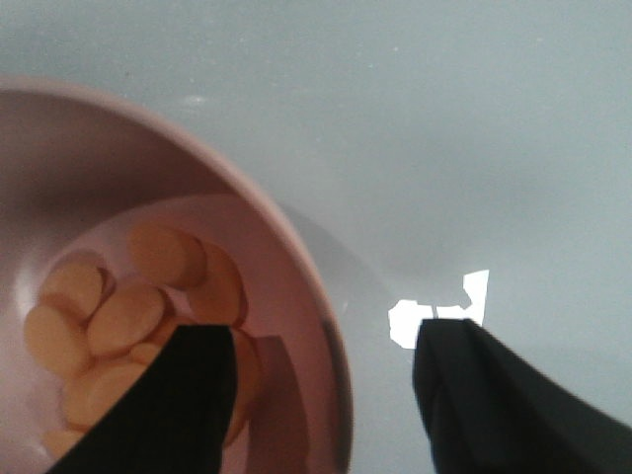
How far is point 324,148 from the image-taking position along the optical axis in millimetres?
151

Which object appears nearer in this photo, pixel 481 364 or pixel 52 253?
pixel 481 364

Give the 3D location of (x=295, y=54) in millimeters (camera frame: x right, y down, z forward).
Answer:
(-7, -52, 147)

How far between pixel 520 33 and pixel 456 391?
0.346ft

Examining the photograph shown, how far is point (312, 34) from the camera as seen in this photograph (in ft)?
0.478

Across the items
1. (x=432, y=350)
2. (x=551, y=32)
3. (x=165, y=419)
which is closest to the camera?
(x=165, y=419)

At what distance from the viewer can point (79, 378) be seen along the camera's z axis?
0.504 feet

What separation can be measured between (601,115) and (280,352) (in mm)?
118

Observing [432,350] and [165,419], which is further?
[432,350]

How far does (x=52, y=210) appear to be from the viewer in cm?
14.0

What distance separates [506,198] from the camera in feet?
0.491

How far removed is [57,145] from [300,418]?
101 millimetres

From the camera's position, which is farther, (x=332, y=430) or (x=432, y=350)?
(x=332, y=430)

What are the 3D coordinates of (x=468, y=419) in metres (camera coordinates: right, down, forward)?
(0.026, 0.033, 0.085)

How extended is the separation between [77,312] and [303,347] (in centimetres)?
7.2

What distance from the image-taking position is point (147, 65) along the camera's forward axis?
0.492 ft

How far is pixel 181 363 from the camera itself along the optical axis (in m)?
0.096

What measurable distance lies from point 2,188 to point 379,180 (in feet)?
0.344

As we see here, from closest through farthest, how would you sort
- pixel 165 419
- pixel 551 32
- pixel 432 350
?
pixel 165 419, pixel 432 350, pixel 551 32

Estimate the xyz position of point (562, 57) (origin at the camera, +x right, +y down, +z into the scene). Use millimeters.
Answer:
(70, -49, 141)

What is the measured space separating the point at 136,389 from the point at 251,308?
6.4 centimetres

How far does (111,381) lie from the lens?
0.490 feet

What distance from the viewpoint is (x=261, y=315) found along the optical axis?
149mm
